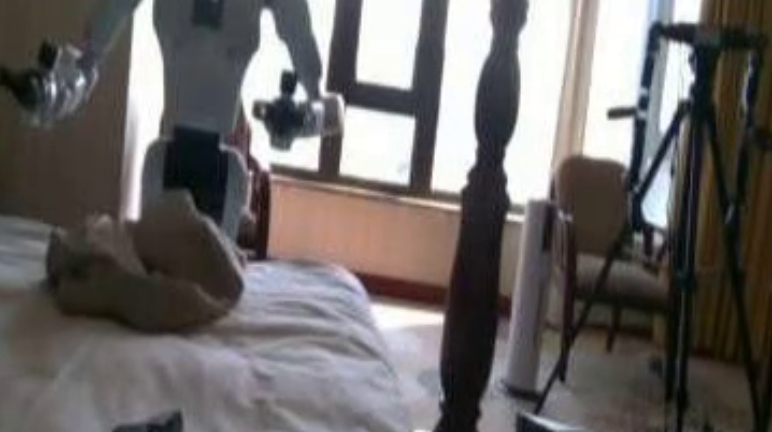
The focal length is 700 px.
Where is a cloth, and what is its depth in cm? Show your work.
Pixel: (151, 280)
Endpoints: (57, 300), (231, 244)
Span in the image = √((231 - 57)² + (300 - 244)²) = 183 px
True span ≈ 30.2 cm
Depth = focal length · true span / span in the image = 700 · 30.2 / 183 = 115.5 cm
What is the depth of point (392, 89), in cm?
465.5
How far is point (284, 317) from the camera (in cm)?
122.2
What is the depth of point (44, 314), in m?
1.08
